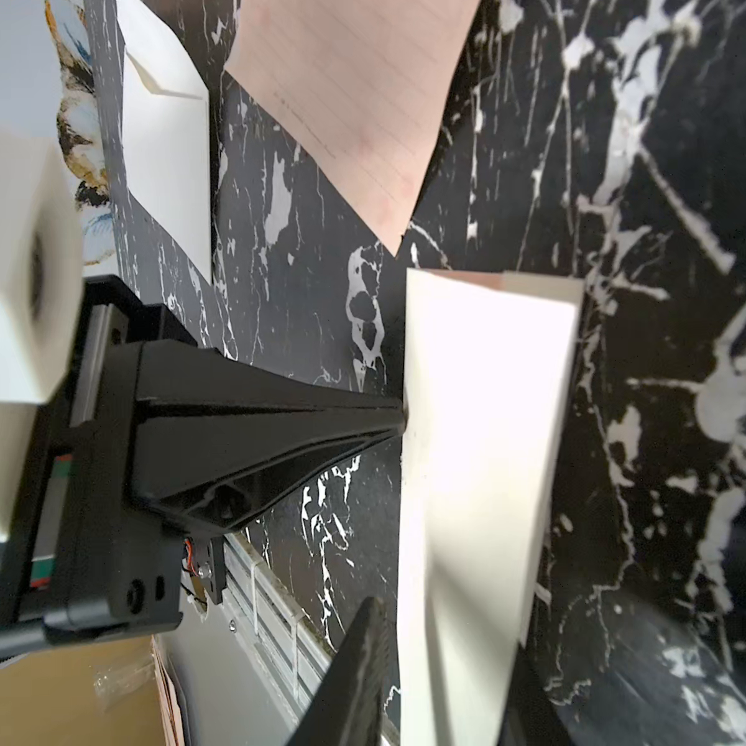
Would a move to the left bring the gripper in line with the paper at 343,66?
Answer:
yes
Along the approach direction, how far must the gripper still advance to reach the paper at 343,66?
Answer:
12.0 cm
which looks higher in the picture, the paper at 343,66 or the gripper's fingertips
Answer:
the paper at 343,66
